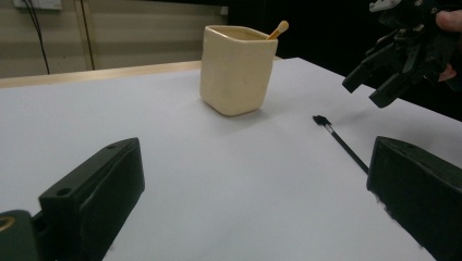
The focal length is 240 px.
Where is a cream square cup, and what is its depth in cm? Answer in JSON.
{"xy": [238, 51], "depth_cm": 28.7}
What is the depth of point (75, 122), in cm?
28.3
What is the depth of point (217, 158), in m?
0.267
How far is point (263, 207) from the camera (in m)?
0.219
